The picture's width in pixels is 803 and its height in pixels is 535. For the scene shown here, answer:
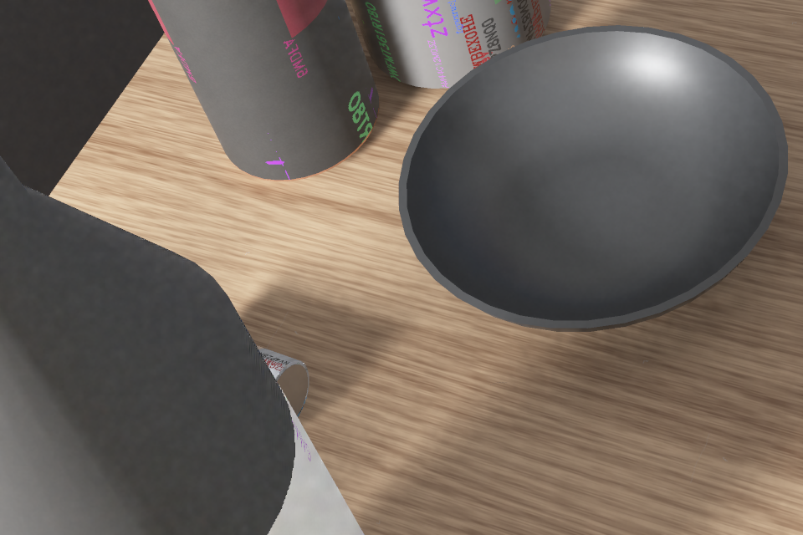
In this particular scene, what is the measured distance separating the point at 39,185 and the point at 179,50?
1.147 ft

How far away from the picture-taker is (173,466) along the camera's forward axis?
285 mm

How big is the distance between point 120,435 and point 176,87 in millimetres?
371

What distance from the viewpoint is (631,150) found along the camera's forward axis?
0.547 meters

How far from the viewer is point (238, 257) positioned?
0.566m

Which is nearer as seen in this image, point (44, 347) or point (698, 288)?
point (44, 347)

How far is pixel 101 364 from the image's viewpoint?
27.3cm

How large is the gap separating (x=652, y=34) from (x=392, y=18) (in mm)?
97

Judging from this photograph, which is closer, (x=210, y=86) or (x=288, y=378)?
(x=288, y=378)

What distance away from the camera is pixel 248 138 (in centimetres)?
56.0

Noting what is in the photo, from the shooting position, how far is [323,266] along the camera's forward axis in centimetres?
55.4

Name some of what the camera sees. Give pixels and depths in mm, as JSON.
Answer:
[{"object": "bowl", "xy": [593, 178], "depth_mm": 543}]

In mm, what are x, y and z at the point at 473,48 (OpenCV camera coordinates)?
(27, -84, 568)

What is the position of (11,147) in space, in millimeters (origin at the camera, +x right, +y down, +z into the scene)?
(-218, -67, 830)

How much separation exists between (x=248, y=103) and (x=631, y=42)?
0.142 m

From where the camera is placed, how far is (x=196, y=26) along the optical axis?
20.21 inches

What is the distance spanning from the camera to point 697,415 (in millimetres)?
480

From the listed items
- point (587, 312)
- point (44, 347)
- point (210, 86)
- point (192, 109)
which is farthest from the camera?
point (192, 109)
